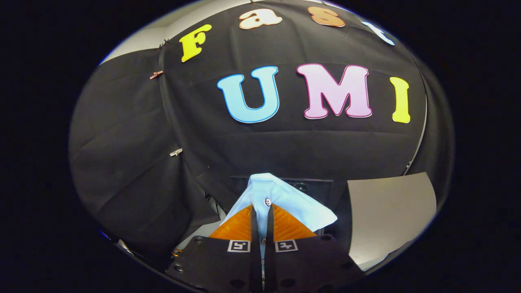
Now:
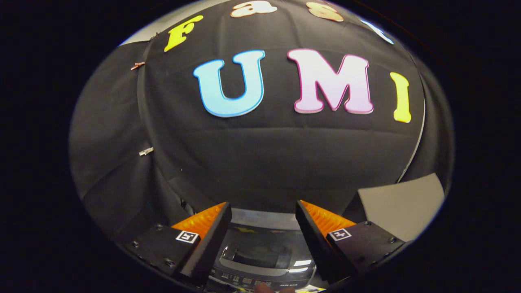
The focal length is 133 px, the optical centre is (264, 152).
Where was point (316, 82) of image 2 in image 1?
[321, 93]
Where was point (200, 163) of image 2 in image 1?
[226, 161]
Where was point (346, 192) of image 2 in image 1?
hidden
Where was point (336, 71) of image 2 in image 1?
[338, 83]
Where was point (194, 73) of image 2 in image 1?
[218, 85]
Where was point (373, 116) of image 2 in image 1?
[372, 119]
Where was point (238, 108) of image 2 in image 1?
[259, 116]
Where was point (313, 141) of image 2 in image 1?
[320, 141]
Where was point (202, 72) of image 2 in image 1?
[226, 85]
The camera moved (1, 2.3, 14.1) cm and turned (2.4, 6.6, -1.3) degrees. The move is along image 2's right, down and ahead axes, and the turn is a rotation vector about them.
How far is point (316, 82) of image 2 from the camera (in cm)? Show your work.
In image 1: (321, 93)
Lens distortion: too large to triangulate
Depth by eye ~ 41.1 cm
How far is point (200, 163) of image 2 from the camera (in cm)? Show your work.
In image 1: (226, 161)
Lens distortion: small
Without the rotation = (226, 161) rotated by (-2.4, -6.6, 1.3) degrees = (208, 166)
Parallax in x = 208 - 200 = 8 px, too small to triangulate
Depth by eye ~ 70.2 cm
